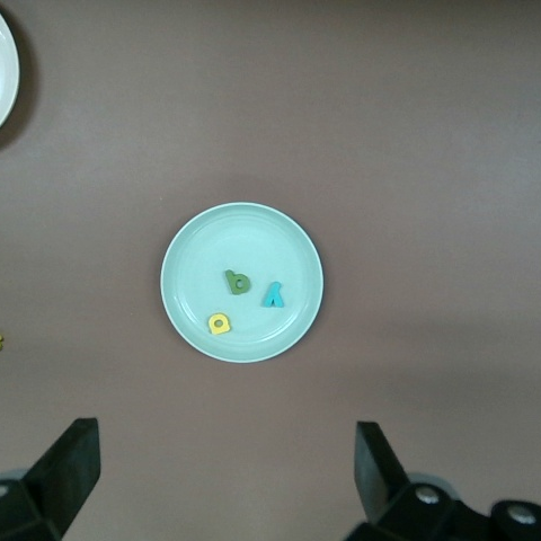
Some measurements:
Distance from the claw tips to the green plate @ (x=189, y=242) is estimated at 398 millimeters.
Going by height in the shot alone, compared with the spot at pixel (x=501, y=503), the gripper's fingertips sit higher.
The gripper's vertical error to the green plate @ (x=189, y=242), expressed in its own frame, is 52 millimeters up.
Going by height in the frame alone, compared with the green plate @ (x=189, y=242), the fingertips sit lower.
